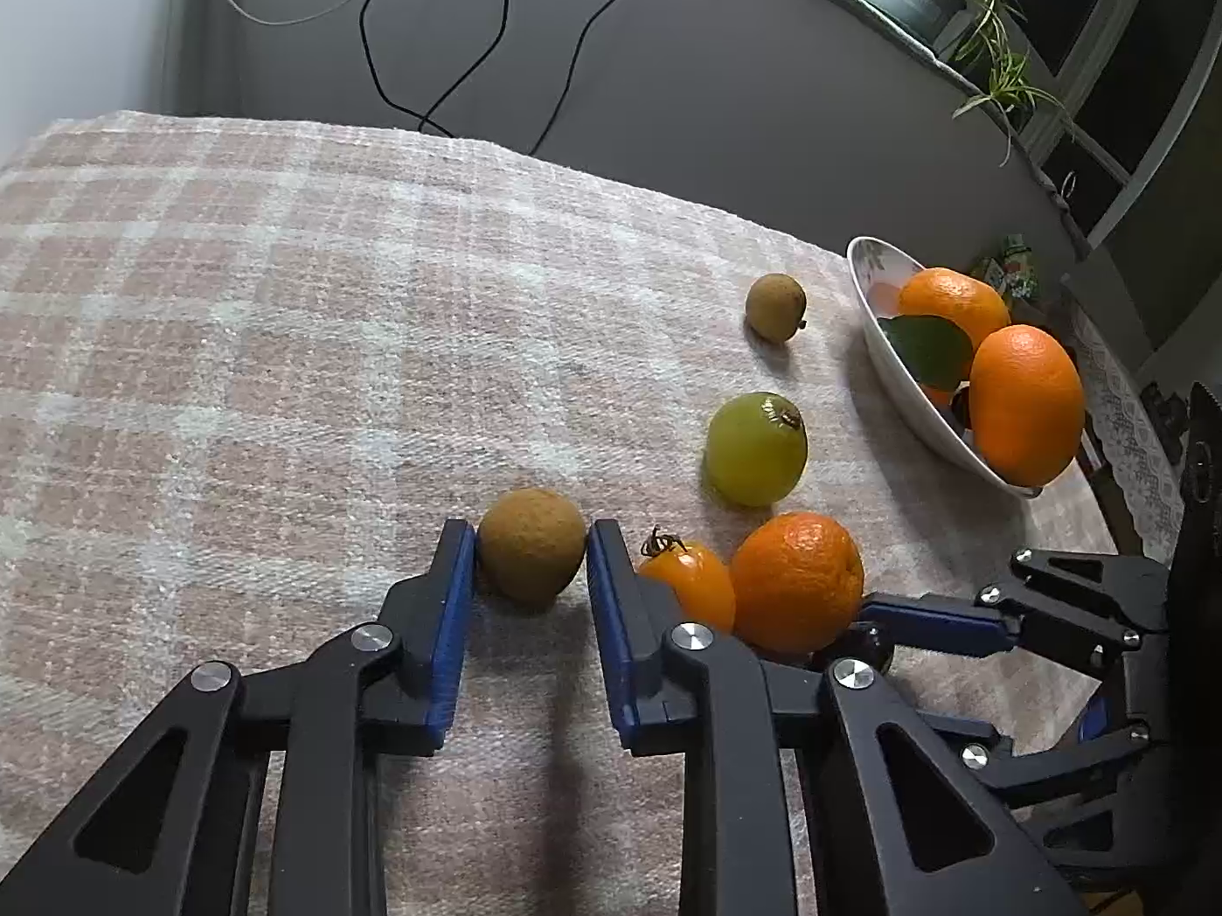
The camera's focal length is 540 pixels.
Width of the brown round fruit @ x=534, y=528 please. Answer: 0.024m.
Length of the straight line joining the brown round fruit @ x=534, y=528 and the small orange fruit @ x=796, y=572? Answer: 0.065m.
